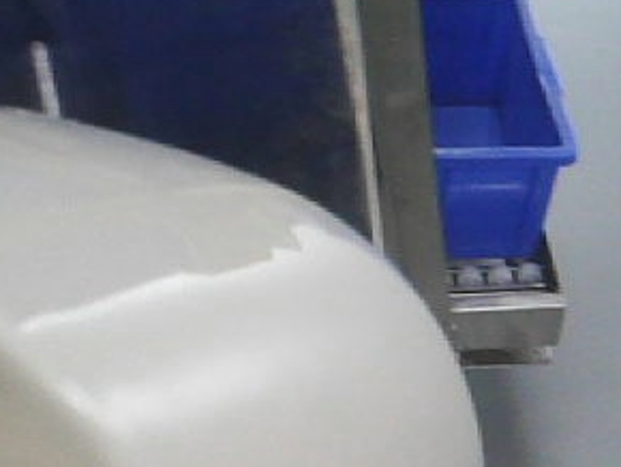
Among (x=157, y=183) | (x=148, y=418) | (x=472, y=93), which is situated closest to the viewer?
(x=148, y=418)

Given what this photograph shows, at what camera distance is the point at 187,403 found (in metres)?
0.082

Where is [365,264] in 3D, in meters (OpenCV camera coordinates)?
(0.006, 0.003, 0.121)

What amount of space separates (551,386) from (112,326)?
1281 millimetres

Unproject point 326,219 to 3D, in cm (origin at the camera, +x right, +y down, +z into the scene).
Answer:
(0.2, -0.2, 13.0)

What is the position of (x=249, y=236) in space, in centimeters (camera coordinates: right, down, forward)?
(-0.6, 0.0, 10.6)

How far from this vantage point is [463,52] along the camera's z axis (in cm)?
151.8

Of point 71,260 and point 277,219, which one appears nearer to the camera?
point 71,260

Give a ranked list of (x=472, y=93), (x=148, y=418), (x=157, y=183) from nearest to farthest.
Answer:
(x=148, y=418) → (x=157, y=183) → (x=472, y=93)

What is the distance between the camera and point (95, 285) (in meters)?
0.084

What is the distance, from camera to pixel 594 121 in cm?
163.8

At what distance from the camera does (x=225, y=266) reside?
0.097 m

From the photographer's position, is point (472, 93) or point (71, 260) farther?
point (472, 93)

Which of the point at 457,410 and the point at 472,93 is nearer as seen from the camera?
the point at 457,410

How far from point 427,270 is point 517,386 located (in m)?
0.508

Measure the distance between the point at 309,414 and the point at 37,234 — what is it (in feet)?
0.090

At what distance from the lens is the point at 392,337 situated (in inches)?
4.51

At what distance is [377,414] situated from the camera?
103 mm

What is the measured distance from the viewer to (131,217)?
0.322ft

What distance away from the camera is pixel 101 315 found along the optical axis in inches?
3.24

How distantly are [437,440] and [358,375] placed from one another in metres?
0.015

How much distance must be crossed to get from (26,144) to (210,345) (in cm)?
3.4
